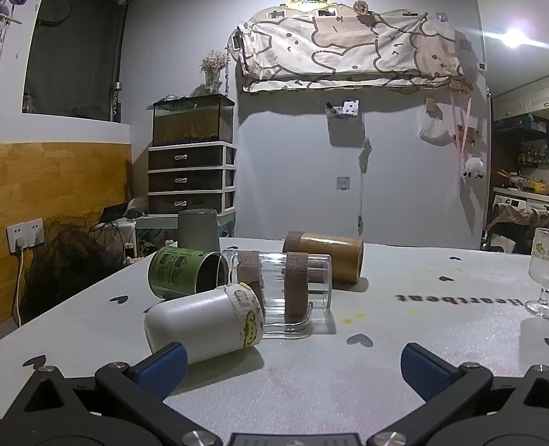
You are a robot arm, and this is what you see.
Between the point at (540,135) and the desk at (382,370), the nearer to the camera turns out to be the desk at (382,370).
The white cup at (204,327) lies at roughly 26.0 cm from the camera.
The camera is separated from the point at (175,191) by 125.0 cm.
The point at (321,60) has a depth from the camera of 124.9 cm.
Looking at the point at (84,53) and the point at (439,302), the one further back is the point at (84,53).
The point at (343,361) sits 28.1 cm from the camera.
The segment joining the point at (540,135) and the white cup at (204,327) has a length of 352.4 cm.
